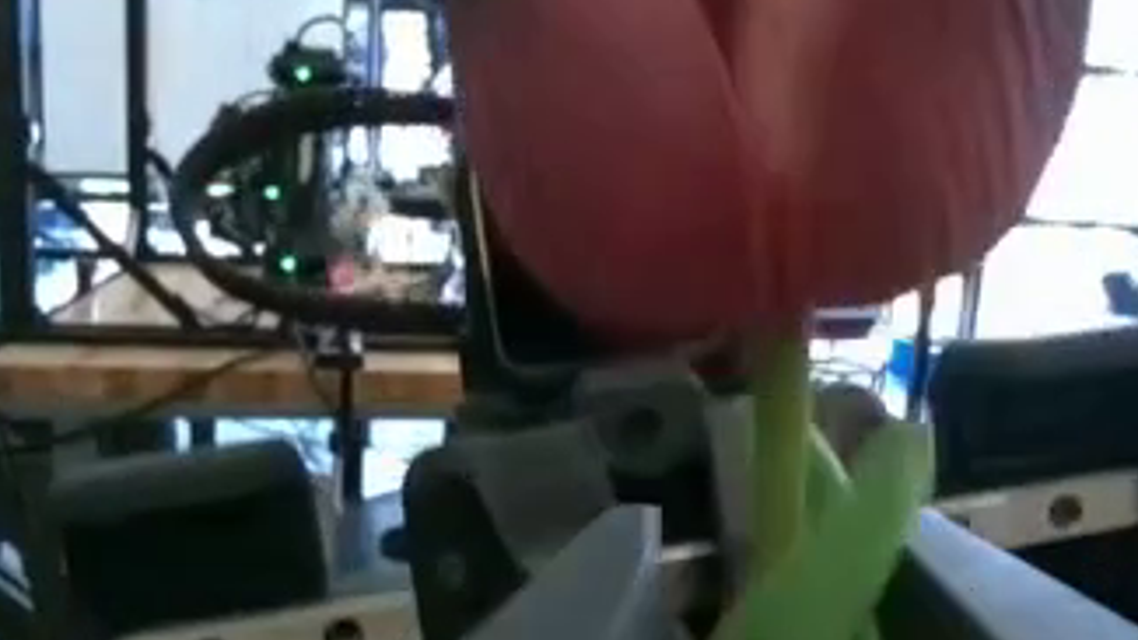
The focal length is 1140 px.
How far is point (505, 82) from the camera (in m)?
0.099
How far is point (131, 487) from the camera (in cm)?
16.7
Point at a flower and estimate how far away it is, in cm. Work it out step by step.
Location: (765, 8)
Opposite edges: (453, 47), (1080, 47)
Span in pixels = 1080 - 453 = 627 px
Physical span ≈ 5.4 cm
Depth = focal length * physical span / span in pixels = 1140 * 5.4 / 627 = 9.8 cm
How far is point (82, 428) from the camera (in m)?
1.408
